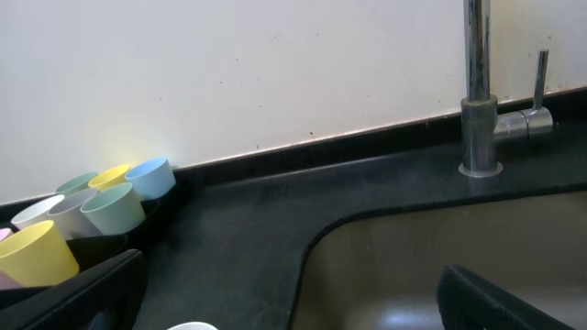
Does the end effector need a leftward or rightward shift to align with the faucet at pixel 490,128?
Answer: right
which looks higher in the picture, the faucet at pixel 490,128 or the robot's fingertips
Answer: the faucet at pixel 490,128
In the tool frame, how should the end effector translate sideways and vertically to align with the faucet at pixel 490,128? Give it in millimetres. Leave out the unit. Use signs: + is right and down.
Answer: [231, 51]
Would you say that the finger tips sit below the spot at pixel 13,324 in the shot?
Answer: no
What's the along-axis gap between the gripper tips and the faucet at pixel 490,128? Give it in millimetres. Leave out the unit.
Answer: 270
